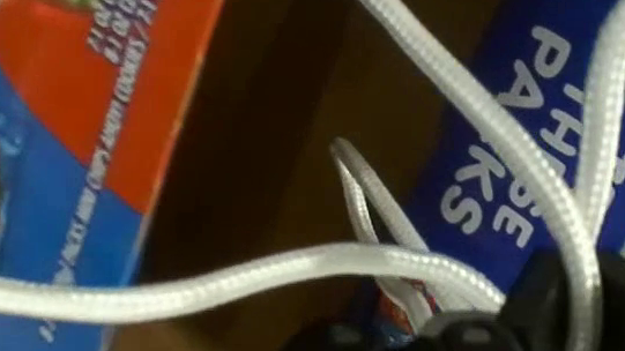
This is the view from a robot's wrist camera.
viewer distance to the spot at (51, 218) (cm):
18.6
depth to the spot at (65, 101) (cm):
18.5
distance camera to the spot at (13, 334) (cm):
19.6
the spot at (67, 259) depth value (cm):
18.0
